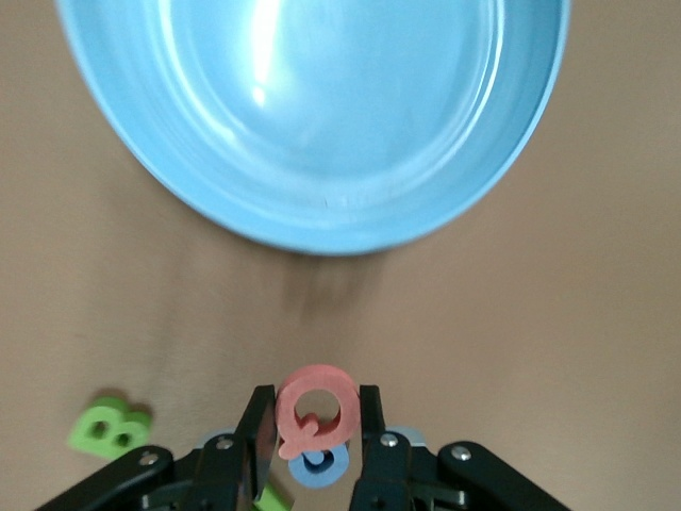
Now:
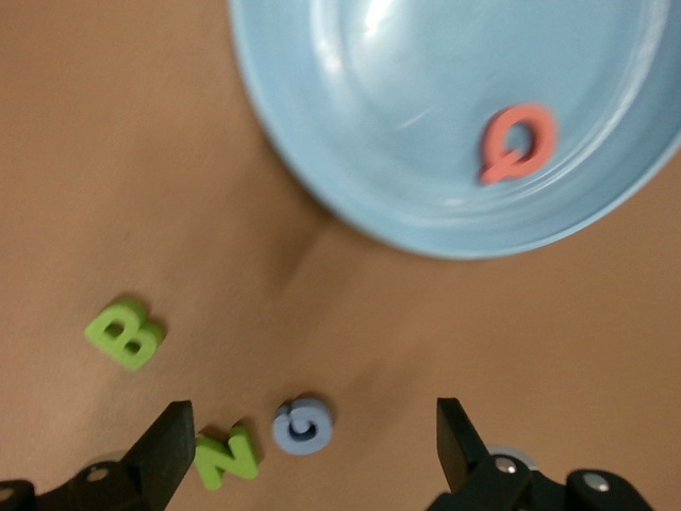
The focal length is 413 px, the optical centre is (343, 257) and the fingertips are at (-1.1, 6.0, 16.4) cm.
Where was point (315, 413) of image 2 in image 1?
[325, 440]
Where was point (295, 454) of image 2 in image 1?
[322, 486]
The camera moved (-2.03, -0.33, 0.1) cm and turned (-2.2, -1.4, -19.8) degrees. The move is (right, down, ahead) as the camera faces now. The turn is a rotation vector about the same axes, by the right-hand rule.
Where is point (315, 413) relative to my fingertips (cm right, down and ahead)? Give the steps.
Same point in image 1: (325, 440)
Lens distortion: small
Without the rotation = (325, 440) rotated by (2.2, 1.4, 19.8) degrees = (278, 406)
Parallax in x = 278 - 315 = -37 px
Pixels from centre = 278 - 343 = -65 px
Depth = (focal length × move right - pixels from centre × move ahead) / parallax = (413 × (-2.03) - (-65) × 0.1) / (-37) = (-838.39 - (-6.5)) / (-37) = -831.89 / (-37) = 22.5 cm
Right of the camera = (x - centre x) × depth / focal length = (315 - 343) × 22.5 / 413 = -1.5 cm
Down from the camera = (y - centre y) × depth / focal length = (413 - 257) × 22.5 / 413 = 8.5 cm
Offset = (right, down, depth) - fingertips = (-1.5, 8.5, 22.5) - (-1.1, 6.0, 16.4) = (-0.4, 2.5, 6.1) cm
Is that point where the fingertips would close? no
